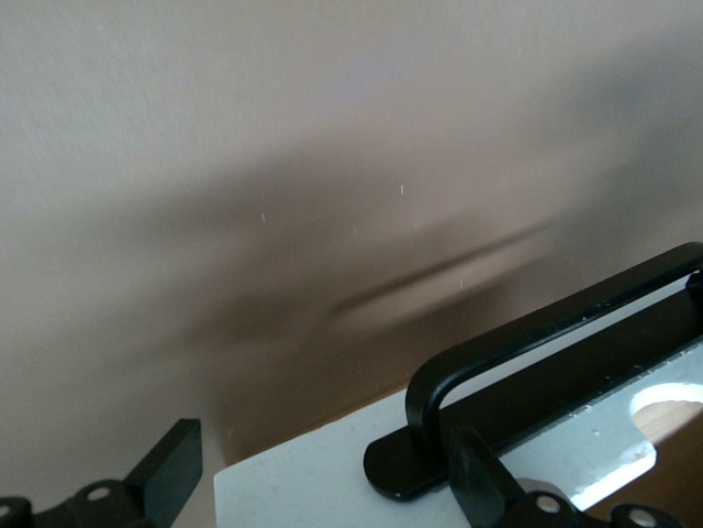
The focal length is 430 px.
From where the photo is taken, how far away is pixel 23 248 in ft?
0.702

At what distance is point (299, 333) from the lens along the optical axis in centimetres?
28.7

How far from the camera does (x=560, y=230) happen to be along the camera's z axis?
0.353 m

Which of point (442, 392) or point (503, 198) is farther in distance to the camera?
point (503, 198)

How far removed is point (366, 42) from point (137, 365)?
0.235 meters

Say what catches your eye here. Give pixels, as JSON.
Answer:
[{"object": "smooth black wire handle", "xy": [549, 364]}]

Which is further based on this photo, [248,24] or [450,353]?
[248,24]

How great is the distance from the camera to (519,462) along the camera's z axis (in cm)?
16.7

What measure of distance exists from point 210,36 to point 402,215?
0.155m

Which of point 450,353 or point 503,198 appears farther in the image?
point 503,198

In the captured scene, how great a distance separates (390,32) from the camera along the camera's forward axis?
0.836 ft

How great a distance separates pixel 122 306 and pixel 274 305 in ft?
0.285

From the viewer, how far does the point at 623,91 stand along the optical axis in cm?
33.7

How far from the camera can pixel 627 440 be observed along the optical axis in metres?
0.172

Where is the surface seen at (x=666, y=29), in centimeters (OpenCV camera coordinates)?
(24.6, -19.0, 33.5)

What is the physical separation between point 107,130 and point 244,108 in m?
0.070

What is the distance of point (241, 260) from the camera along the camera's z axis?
25.8 centimetres

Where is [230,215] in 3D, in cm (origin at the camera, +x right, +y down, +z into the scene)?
(-7.3, -3.1, 24.9)
